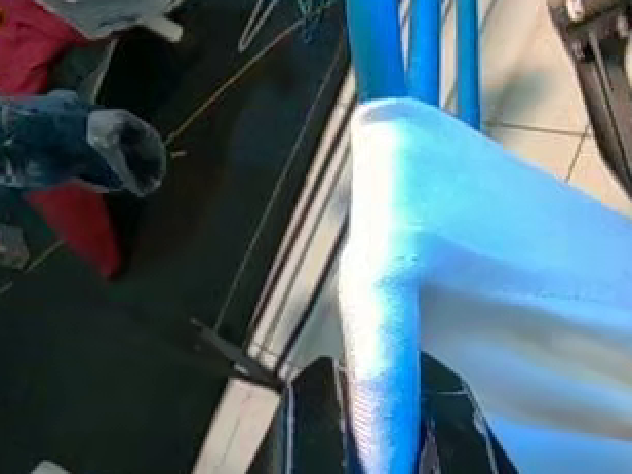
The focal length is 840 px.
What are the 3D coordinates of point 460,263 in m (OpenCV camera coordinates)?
(0.018, 0.003, 0.102)

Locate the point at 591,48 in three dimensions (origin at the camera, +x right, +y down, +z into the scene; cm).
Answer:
(8.2, -5.6, 24.8)

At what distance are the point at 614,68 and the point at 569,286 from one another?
0.494 feet

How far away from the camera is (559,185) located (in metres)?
0.119

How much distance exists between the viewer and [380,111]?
0.096m

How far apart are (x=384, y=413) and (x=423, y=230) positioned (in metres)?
0.024

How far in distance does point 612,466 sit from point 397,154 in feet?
0.217

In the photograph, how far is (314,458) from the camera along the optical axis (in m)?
0.078

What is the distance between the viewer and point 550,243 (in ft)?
0.378

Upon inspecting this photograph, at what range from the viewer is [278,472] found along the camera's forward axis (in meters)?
0.077

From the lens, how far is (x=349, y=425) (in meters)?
0.082

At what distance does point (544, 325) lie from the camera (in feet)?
0.384

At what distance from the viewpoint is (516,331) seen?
115 mm

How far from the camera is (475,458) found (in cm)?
7.8

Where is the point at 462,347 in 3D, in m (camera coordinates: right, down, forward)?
(0.020, 0.015, 0.112)
